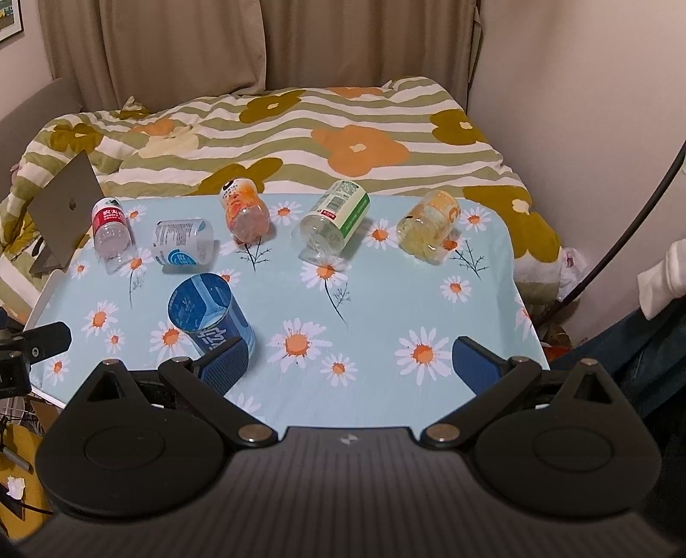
### What's the range from the camera to the spot at pixel [237, 312] in m? Return JSON.
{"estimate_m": 0.282}

### Compute the depth of the spot at pixel [92, 282] in camera coordinates. Answer in m. Return JSON.
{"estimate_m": 0.375}

### Let me know the depth of the spot at pixel [191, 101]. Answer in m. Return JSON.
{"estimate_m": 1.218}

### From this vantage point, how far off is the spot at pixel [234, 122] in m? Return JSON.
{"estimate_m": 1.082}

### From the camera's point of view, is the spot at pixel [211, 226] or the spot at pixel [523, 161] farther away? Return JSON.
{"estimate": "spot at pixel [523, 161]"}

